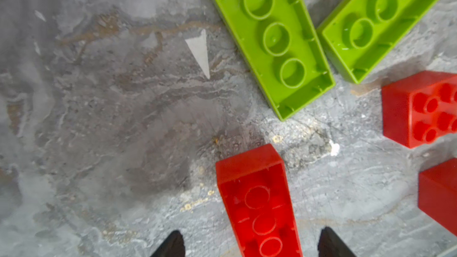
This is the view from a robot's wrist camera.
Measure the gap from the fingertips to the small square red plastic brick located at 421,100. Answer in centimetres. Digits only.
10.5
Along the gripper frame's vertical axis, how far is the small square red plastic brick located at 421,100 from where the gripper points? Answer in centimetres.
up by 4.9
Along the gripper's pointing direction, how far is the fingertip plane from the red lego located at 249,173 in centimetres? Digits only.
1.5
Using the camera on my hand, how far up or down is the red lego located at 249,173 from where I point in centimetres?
up by 2.2
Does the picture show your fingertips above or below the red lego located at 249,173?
below
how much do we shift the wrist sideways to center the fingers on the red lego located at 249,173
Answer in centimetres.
left by 0.1
